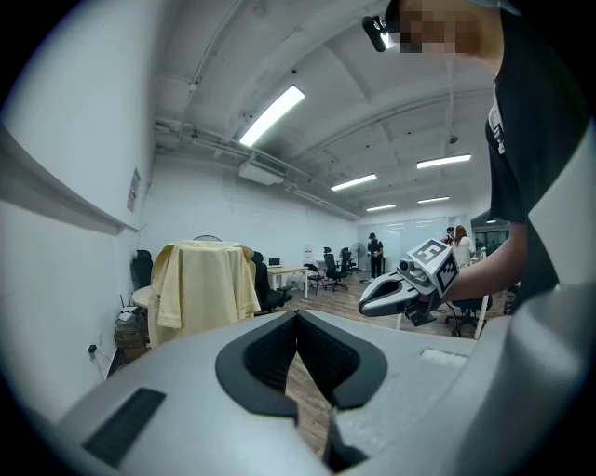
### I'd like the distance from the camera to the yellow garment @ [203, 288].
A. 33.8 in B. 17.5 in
B

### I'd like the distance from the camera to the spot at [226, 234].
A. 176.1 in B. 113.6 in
B

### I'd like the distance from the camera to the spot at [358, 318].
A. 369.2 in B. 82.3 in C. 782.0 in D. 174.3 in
B

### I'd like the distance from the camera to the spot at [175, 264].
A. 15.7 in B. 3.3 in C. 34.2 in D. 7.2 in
A

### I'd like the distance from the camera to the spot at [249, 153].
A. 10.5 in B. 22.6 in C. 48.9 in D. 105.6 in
D

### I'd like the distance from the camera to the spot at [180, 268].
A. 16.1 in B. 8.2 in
A

